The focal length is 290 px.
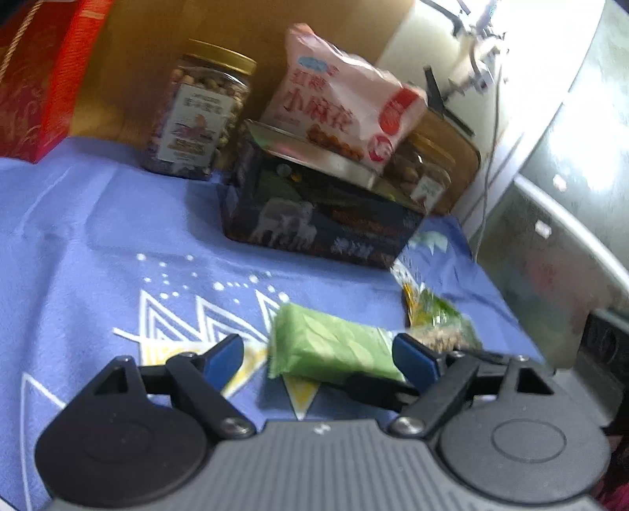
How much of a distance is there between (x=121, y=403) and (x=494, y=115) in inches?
30.50

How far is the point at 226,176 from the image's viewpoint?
0.296 m

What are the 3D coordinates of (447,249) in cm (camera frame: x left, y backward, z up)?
(-23.8, -51.7, 4.0)

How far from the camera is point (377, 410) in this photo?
16.9cm

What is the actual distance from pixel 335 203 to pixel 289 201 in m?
0.044

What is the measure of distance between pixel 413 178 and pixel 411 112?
10.9cm

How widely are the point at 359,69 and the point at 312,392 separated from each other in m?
0.378

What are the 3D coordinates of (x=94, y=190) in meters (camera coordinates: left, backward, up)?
(0.193, -0.187, 0.067)

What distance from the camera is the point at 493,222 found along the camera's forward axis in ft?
2.013

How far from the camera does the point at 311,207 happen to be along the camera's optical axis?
0.252 m

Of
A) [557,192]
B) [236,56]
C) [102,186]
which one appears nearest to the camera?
[102,186]

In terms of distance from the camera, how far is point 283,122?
13.37 inches

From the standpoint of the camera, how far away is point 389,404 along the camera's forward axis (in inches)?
5.72

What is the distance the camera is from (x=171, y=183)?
270mm

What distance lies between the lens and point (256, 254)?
9.66 inches

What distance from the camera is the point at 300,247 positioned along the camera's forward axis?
0.909 feet

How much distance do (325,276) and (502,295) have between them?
531mm

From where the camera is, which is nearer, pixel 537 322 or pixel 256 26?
pixel 256 26

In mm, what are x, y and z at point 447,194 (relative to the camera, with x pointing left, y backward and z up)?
(-297, -630, 179)

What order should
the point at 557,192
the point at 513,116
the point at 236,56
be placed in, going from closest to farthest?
the point at 236,56 < the point at 557,192 < the point at 513,116

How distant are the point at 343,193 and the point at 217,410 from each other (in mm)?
220

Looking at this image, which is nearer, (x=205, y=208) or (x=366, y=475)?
(x=366, y=475)

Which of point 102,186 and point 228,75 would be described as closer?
point 102,186
